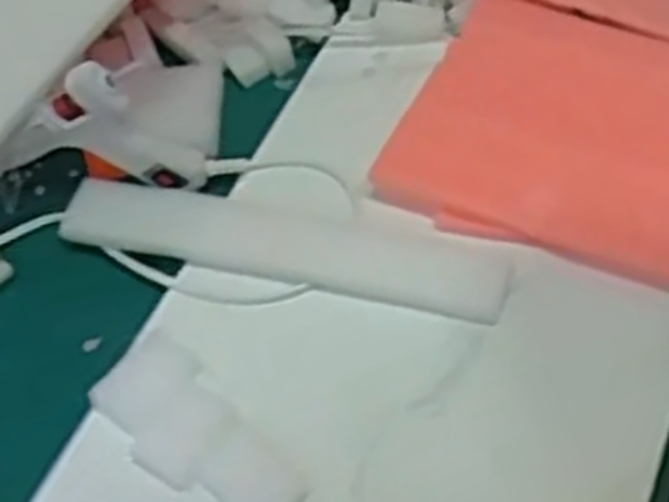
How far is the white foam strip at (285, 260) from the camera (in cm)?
64.9
